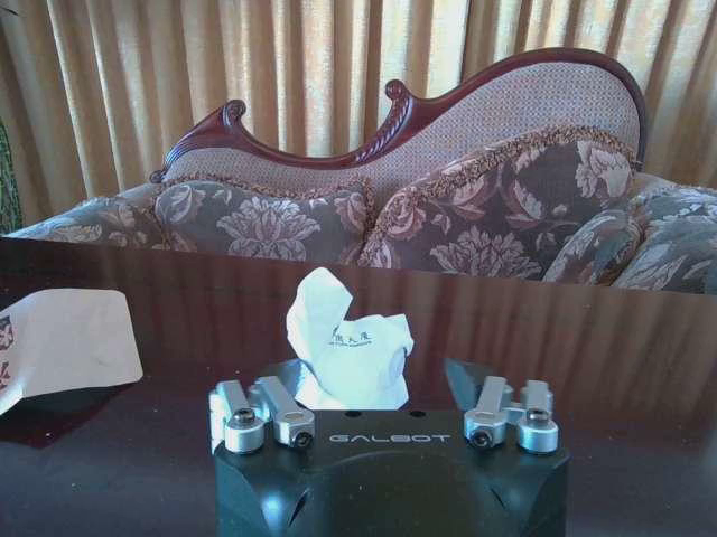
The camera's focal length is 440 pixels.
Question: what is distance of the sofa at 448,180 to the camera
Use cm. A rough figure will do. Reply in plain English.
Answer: That's 128 centimeters.

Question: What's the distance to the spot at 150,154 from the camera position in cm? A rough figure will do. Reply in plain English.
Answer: The spot at 150,154 sits about 223 centimeters away.

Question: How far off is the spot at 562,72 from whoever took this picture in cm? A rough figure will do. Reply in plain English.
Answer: Around 133 centimeters.

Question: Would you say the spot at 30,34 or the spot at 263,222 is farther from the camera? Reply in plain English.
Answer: The spot at 30,34.

